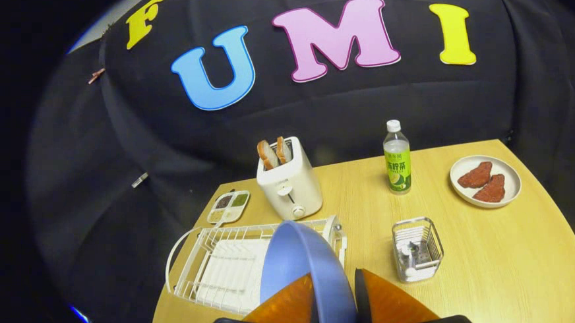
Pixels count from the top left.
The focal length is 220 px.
Q1. the spot at (223, 147) further from lens than the rack at (212, 261)
A1. Yes

Q2. I need to know: is the spot at (204, 136) nearer the camera than the spot at (248, 78) is?
A2. No

Q3. Distance of the spot at (237, 272) from the lens in mm? A rough figure will do. Write numbers in words.
A3. Four hundred forty millimetres

Q4. How far away does the spot at (457, 37) sit from the point where this was shot in mm? A rough figure will do. Write numbers in words.
A4. Four hundred thirty-two millimetres

Q5. How far away does the spot at (425, 233) sit from the point where this was shot in mm? A rough figure will do. Write numbers in words.
A5. Three hundred two millimetres

